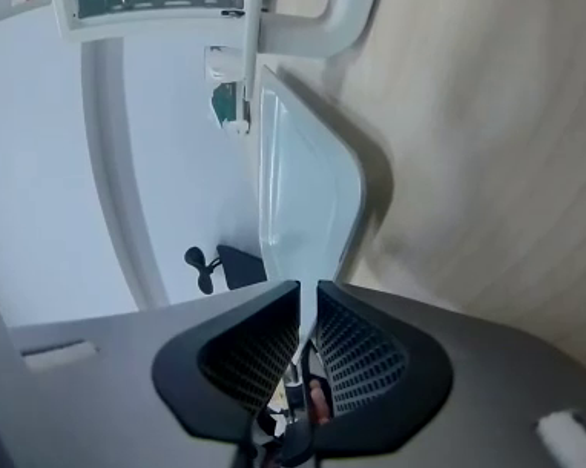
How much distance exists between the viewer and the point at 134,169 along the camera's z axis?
3.517ft

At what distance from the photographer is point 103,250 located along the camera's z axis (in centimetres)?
110.3

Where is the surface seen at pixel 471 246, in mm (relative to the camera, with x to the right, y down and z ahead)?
(57, 7, 65)

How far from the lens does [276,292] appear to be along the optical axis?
0.333 feet

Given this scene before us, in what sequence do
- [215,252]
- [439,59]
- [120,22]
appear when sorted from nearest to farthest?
[439,59]
[120,22]
[215,252]

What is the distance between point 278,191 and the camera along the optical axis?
11.58 inches

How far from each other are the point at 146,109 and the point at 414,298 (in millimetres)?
1306

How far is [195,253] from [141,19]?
1194 millimetres

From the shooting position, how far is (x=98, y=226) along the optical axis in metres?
1.035

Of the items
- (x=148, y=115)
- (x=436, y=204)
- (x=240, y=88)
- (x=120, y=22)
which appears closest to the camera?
(x=436, y=204)

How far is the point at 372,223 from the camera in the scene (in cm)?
12.3

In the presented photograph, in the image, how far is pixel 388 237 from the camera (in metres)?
0.107

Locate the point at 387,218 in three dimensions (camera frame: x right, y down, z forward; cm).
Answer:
(4.4, -0.6, 10.5)

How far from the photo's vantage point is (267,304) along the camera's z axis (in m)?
0.092

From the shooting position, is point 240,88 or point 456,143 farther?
point 240,88

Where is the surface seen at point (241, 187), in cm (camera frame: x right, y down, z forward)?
(-29.4, -25.3, 129.2)

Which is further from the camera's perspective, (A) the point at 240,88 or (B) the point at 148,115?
(B) the point at 148,115

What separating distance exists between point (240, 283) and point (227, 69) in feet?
3.864

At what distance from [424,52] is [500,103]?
0.034 m

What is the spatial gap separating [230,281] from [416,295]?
4.636ft

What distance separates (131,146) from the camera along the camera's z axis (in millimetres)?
1009

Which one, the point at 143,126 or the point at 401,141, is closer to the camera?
the point at 401,141

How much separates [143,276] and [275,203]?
4.748 ft
